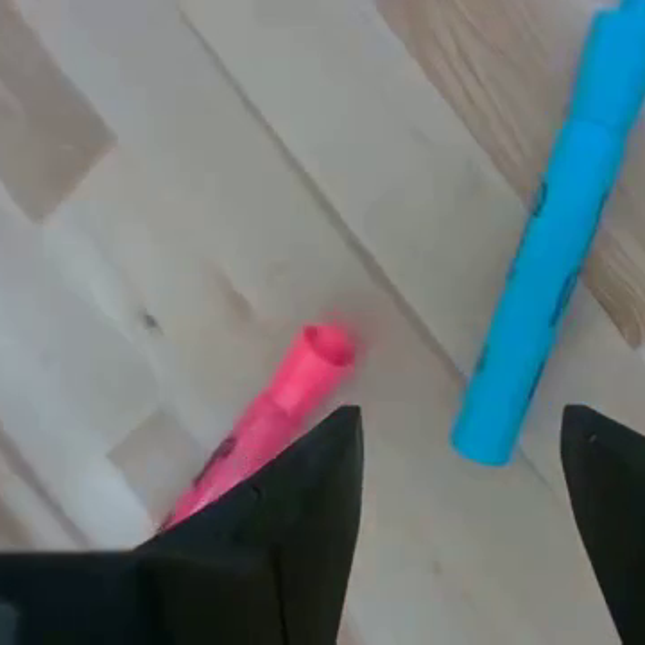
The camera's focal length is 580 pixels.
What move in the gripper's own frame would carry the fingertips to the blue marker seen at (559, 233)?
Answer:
1.1 in to the right / 1.0 in up / 1.8 in forward
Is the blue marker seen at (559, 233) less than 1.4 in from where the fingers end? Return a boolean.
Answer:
False
